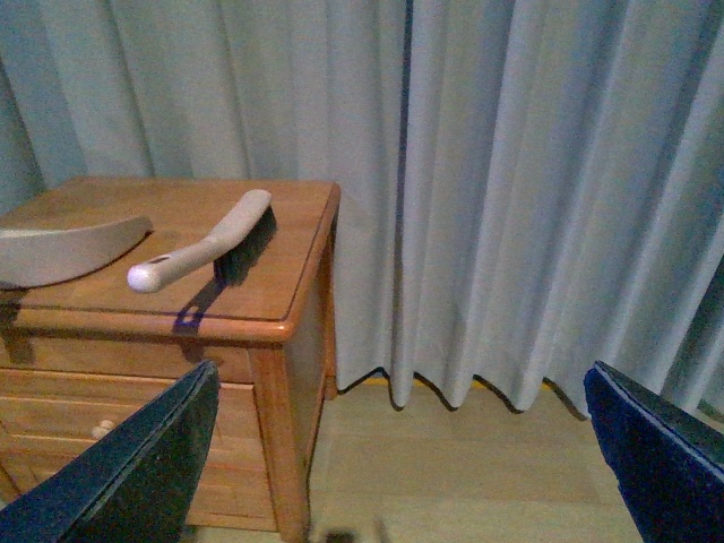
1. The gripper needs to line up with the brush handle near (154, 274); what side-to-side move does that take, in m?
left: 0.162m
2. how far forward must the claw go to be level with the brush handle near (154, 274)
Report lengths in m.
approximately 0.213m
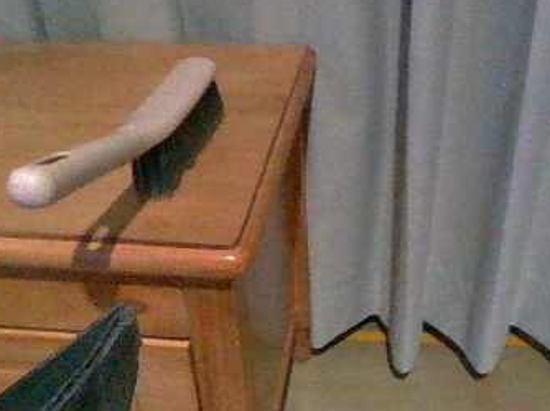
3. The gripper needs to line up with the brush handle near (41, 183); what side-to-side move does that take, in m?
left: 0.163m
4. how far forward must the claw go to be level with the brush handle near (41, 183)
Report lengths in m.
approximately 0.211m
